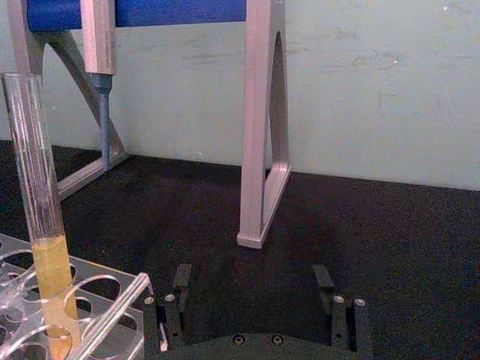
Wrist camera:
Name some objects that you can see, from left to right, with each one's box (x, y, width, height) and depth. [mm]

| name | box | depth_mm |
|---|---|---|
| glass test tube | [1, 74, 79, 284] | 151 |
| pipette stand | [8, 0, 283, 249] | 324 |

